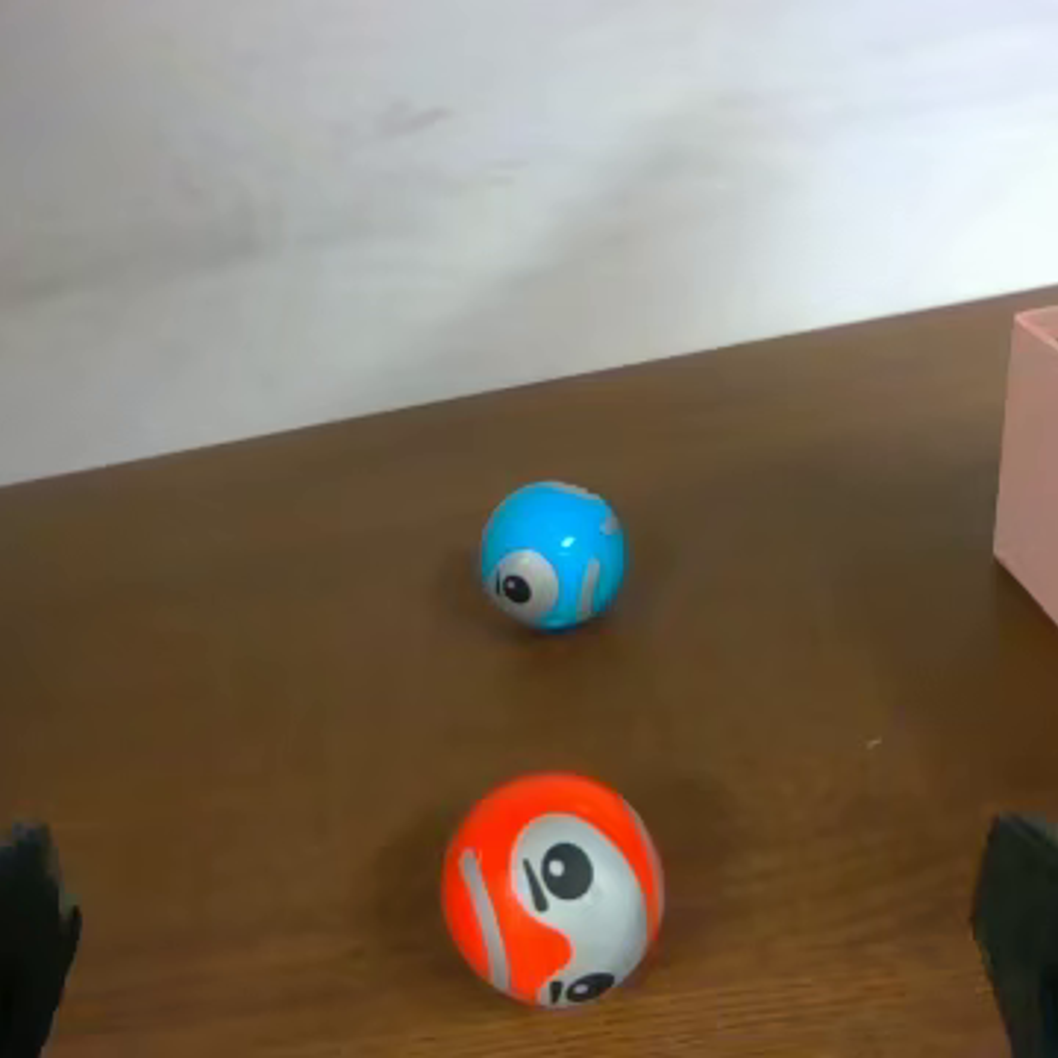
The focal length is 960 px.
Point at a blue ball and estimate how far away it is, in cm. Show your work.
Pixel: (551, 562)
Edge pixels: (480, 555), (624, 555)
Apparent size = 624 - 480 = 144 px
True size ≈ 5.7 cm
Distance from the camera = focal length × true size / apparent size = 960 × 5.7 / 144 = 38.0 cm
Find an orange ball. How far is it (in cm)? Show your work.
Pixel: (551, 891)
Edge pixels: (501, 787), (603, 992)
Apparent size = √((603 - 501)² + (992 - 787)²) = 229 px
True size ≈ 5.5 cm
Distance from the camera = focal length × true size / apparent size = 960 × 5.5 / 229 = 23.1 cm
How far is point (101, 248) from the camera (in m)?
0.570
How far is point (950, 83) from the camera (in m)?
0.544
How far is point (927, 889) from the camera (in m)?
0.265
